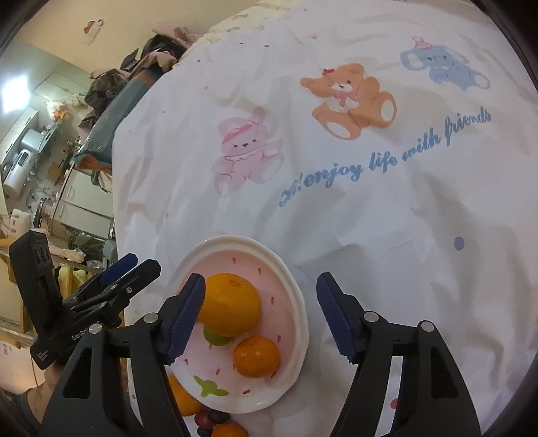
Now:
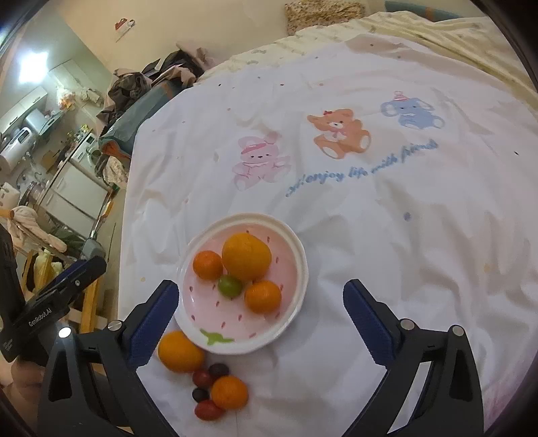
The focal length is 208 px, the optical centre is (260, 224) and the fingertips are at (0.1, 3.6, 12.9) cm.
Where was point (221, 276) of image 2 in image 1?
[206, 322]
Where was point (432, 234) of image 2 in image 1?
[491, 273]
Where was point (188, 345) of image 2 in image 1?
[183, 392]
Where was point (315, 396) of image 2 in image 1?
out of view
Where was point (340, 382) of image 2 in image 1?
out of view
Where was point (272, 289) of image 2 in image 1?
[266, 346]
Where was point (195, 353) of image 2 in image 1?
[191, 401]
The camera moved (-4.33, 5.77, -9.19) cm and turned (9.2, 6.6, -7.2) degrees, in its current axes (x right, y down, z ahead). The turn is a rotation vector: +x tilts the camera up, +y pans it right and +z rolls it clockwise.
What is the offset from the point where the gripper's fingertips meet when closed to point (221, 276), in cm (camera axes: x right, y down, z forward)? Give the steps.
In image 1: (206, 322)
Lens distortion: too large to triangulate
Estimated depth: about 26.3 cm
Right of the camera: about -5.1 cm
Down from the camera: about 6.9 cm
Offset = (right, down, depth) - fingertips = (-5.1, 6.9, 26.3) - (0.1, 3.6, 12.9) = (-5.2, 3.3, 13.4) cm
Would the fingertips close on that exact spot? no
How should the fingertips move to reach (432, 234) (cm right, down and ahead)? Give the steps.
In image 1: (491, 273)
Lens distortion: too large to triangulate
Estimated depth: about 17.4 cm
Right of the camera: about 19.4 cm
Down from the camera: about 1.1 cm
Offset = (right, down, depth) - fingertips = (19.4, 1.1, 17.4) - (0.1, 3.6, 12.9) = (19.3, -2.5, 4.5) cm
Would the fingertips close on that exact spot? no
